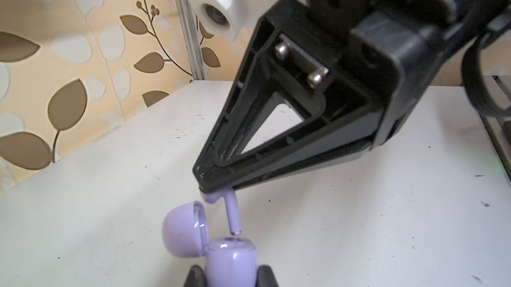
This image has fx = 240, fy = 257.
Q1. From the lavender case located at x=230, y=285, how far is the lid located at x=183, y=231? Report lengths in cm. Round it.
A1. 3 cm

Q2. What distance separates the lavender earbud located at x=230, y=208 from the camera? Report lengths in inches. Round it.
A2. 5 in

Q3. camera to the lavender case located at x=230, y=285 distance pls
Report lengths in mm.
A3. 80 mm

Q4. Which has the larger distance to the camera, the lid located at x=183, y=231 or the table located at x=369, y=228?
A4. the table

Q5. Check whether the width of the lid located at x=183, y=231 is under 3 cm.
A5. yes

